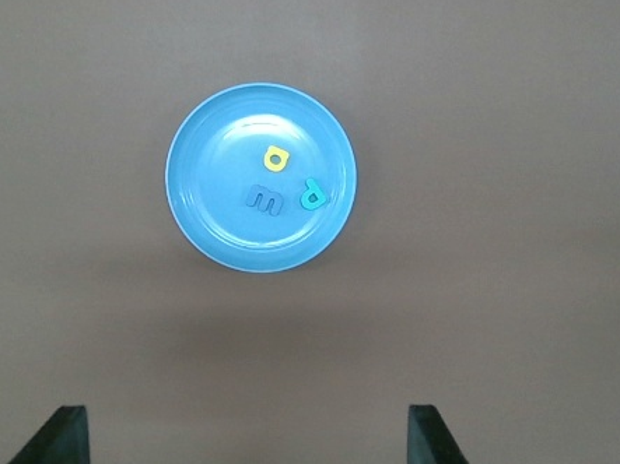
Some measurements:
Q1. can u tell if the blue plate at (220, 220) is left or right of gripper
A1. Left

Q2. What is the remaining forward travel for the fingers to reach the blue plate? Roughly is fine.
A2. 17 inches

